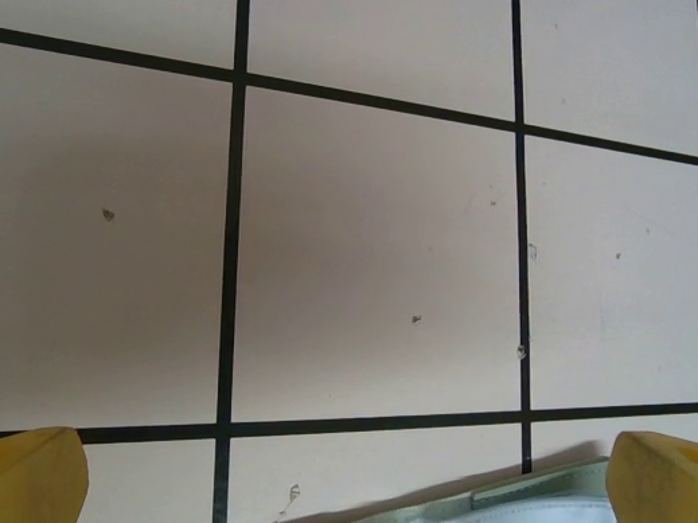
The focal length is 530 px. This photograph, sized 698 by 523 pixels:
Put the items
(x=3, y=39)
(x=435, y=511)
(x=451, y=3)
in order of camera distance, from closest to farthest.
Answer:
1. (x=3, y=39)
2. (x=435, y=511)
3. (x=451, y=3)

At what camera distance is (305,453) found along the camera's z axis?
0.149m

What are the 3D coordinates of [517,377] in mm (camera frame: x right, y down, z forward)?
(56, 39, 178)

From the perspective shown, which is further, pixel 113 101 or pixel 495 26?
pixel 495 26

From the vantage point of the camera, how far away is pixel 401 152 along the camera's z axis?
0.563ft

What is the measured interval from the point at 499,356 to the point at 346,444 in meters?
0.059

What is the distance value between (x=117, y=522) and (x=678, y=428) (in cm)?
19.7

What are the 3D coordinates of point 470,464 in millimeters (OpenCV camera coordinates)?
(38, 64, 168)

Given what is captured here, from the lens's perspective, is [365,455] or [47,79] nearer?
[47,79]

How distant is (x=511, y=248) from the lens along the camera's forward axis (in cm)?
18.3

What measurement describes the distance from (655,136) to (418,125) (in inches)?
4.29

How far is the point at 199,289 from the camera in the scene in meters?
0.144

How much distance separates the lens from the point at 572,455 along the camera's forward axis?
0.183 metres

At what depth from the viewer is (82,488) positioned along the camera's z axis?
94 mm

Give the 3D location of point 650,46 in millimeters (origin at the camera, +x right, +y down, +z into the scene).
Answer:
(125, -89, 221)

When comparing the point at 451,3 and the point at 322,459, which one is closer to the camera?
the point at 322,459

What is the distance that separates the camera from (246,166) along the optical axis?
0.500 feet

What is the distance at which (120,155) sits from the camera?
0.460 feet

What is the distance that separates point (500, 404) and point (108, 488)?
0.390 feet

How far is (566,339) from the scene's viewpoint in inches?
7.38

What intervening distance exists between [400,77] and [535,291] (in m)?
0.086

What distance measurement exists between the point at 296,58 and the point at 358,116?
0.026 m

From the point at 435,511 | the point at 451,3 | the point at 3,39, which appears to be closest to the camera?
the point at 3,39
